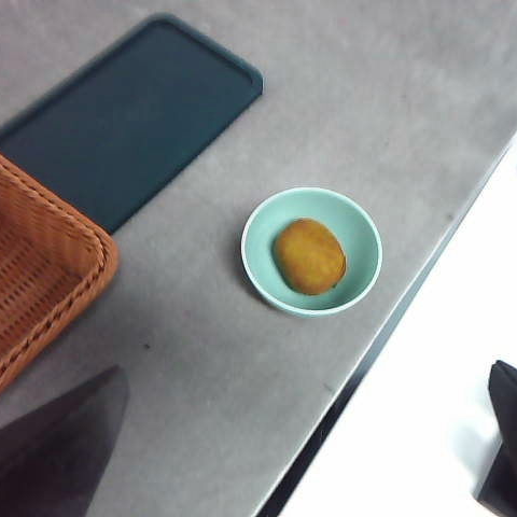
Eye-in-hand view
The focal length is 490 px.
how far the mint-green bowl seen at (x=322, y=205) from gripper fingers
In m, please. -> 0.333 m away.
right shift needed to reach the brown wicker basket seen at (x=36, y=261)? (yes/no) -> No.
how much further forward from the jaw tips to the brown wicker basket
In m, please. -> Around 0.292 m forward.
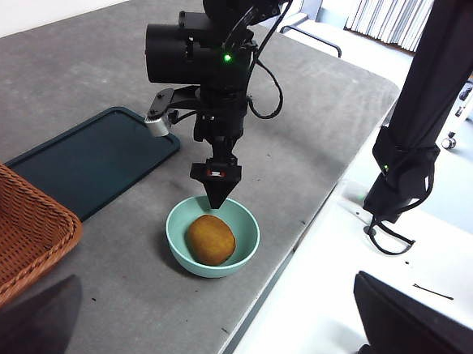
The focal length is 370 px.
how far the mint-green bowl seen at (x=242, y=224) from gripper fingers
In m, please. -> 0.376 m away.
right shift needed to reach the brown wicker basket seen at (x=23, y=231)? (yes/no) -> No.
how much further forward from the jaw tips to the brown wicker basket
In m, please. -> Around 0.319 m forward.
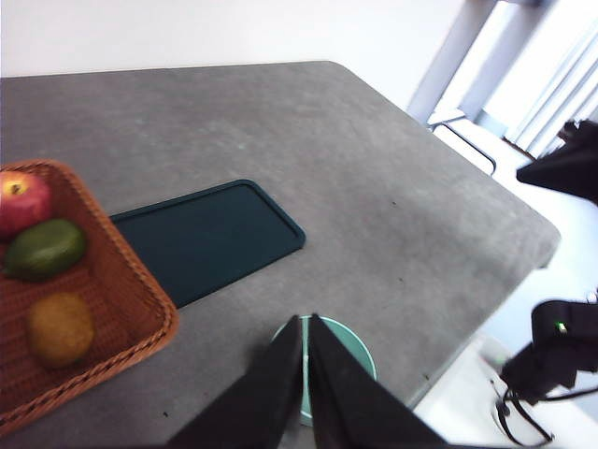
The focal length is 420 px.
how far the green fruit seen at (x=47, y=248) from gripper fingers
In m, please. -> 0.410 m away.
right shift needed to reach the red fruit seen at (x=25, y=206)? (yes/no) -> No.
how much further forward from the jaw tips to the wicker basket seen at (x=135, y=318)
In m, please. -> Around 0.277 m forward.
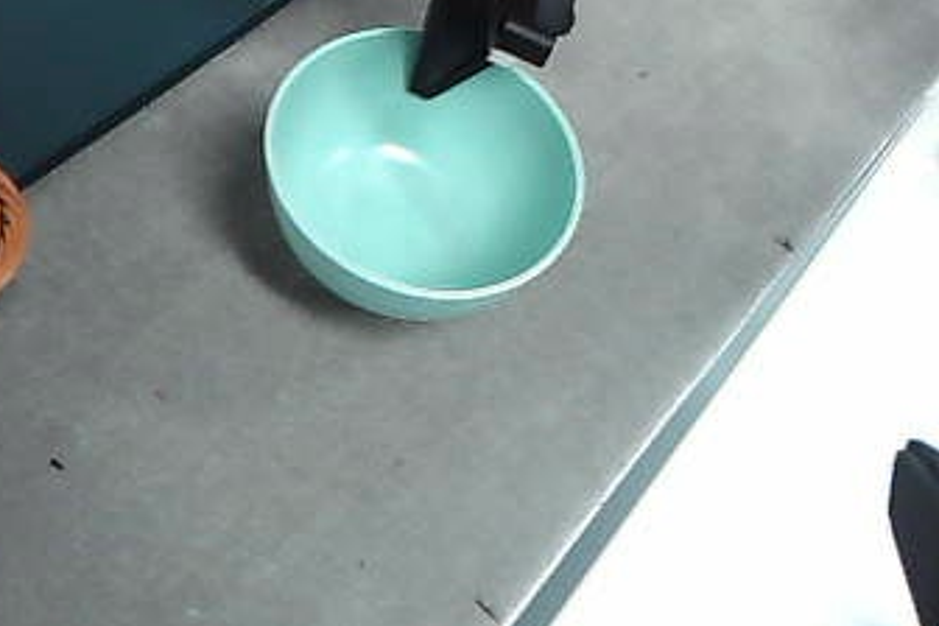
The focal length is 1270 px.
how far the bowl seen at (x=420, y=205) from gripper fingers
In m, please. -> 0.398 m away.
